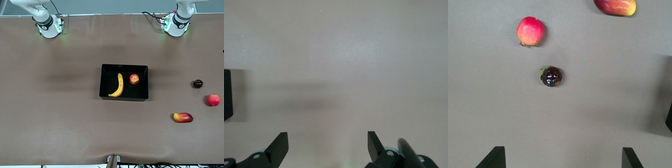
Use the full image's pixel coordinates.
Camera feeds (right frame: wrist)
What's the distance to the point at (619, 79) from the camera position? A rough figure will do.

60 cm.

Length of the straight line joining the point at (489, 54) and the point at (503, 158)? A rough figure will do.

53 cm.

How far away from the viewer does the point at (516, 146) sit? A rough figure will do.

68 cm.

